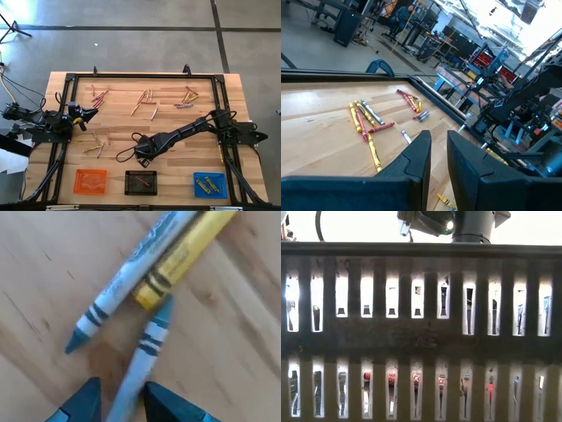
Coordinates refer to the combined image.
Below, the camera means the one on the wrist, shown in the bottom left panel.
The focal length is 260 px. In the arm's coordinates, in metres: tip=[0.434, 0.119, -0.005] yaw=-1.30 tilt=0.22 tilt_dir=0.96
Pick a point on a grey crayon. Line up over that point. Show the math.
Grey crayon: pixel (144, 354)
Spot straight below the gripper: (129, 390)
Gap right in the image ≈ 0.006 m
Gap up in the image ≈ 0.017 m
Image right, in the arm's axes = (cos(yaw), sin(yaw)) = (cos(-1.30), sin(-1.30)) = (0.267, -0.964)
Image up, in the arm's axes = (-sin(yaw), cos(yaw)) = (0.964, 0.267)
Move = gap right × image right + gap up × image up = 0.006 × (0.267, -0.964) + 0.017 × (0.964, 0.267) = (0.018, -0.001) m
Goal = tip + move = (0.434, 0.119) + (0.018, -0.001) = (0.452, 0.118) m
Distance to move = √(0.018² + (-0.001)²) = 0.018 m
Lined up to begin with (within 0.02 m)? 0.018 < 0.02, so yes
